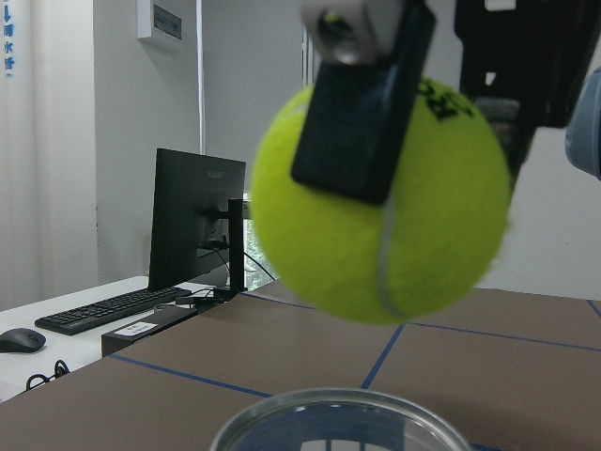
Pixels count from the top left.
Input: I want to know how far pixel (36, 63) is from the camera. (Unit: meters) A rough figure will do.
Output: That's 2.2 meters.
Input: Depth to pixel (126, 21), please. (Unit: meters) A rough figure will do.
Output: It's roughly 2.2 meters from the lens.
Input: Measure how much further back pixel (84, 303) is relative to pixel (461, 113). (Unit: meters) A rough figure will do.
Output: Approximately 1.2 meters.
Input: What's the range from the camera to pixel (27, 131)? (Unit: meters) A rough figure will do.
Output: Pixel (27, 131) sits about 2.2 meters away.
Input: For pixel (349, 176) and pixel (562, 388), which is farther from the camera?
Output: Pixel (562, 388) is the more distant one.
